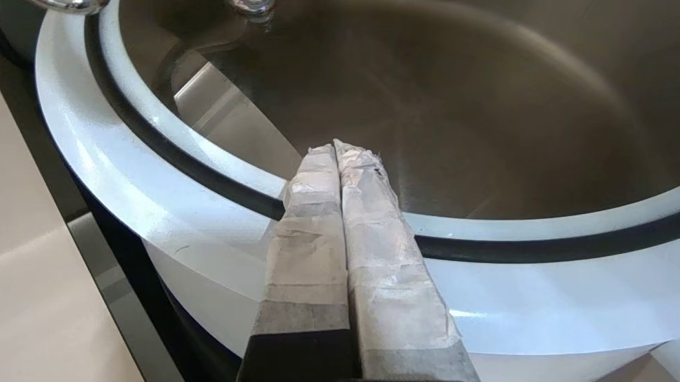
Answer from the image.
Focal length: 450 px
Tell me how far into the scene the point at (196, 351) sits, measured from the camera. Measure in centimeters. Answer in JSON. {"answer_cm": 21.0}
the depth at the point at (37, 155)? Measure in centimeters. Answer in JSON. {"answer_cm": 26.4}
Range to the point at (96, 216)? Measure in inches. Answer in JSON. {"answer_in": 9.7}
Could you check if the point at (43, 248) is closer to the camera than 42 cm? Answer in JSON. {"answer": true}
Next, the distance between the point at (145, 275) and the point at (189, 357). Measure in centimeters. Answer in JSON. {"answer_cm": 5.2}
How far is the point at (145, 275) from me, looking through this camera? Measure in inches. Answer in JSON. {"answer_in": 9.0}
